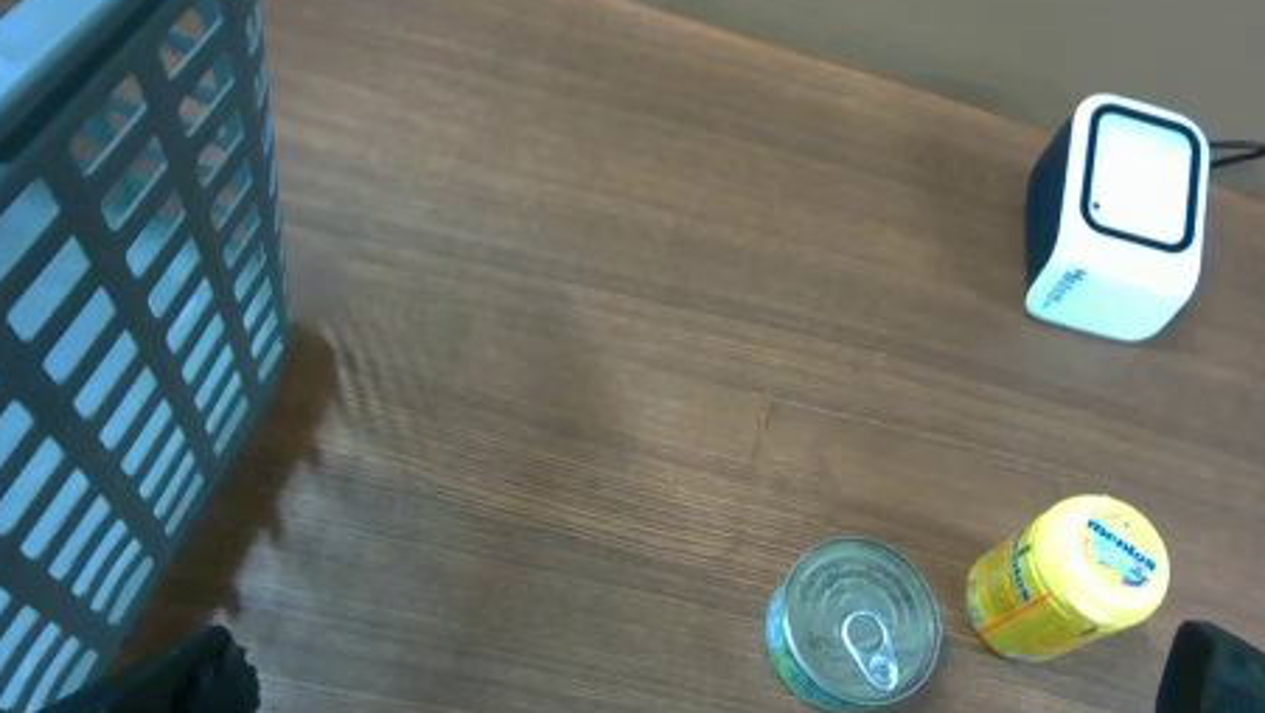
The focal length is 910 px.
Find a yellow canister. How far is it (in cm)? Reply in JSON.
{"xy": [1072, 579], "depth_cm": 37.7}
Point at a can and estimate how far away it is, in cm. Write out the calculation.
Position in the image: (854, 630)
Edges: (793, 689), (914, 568)
Size in the image = sqrt((914 - 793)**2 + (689 - 568)**2) = 171 px
Physical size ~ 7.8 cm
Distance from the camera = focal length * physical size / size in the image = 910 * 7.8 / 171 = 41.5 cm
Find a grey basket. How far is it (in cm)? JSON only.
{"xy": [49, 312], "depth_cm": 22.2}
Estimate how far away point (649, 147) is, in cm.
57.1
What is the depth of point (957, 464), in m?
0.50
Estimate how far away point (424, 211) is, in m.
0.51
